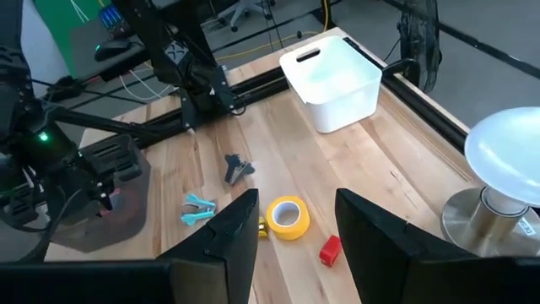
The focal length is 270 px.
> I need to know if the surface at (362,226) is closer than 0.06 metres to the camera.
No
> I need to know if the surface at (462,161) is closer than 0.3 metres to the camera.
No
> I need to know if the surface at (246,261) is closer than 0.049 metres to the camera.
No
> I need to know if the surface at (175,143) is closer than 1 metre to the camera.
Yes
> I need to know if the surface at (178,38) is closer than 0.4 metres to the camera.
No
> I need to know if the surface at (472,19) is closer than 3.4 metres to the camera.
Yes
